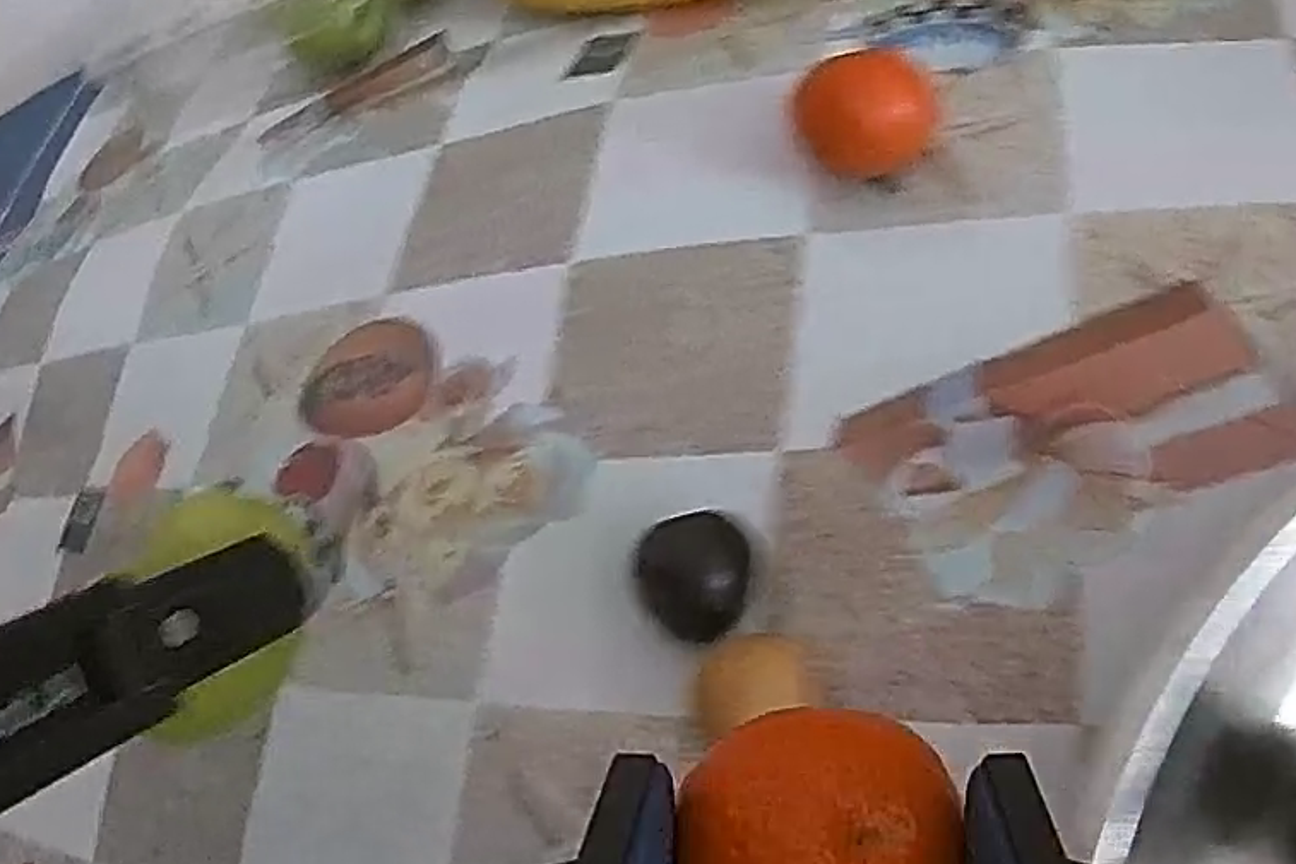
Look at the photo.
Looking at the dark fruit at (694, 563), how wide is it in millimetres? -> 25
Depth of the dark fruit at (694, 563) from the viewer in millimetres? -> 212
